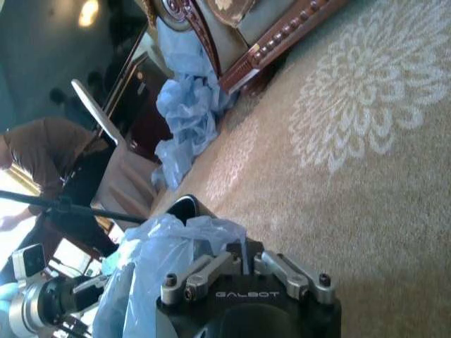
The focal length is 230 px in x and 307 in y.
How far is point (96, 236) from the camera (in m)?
1.62
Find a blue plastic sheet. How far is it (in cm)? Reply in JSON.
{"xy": [192, 101], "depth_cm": 134.9}
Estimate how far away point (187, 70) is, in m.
1.47
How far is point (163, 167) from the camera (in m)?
1.51
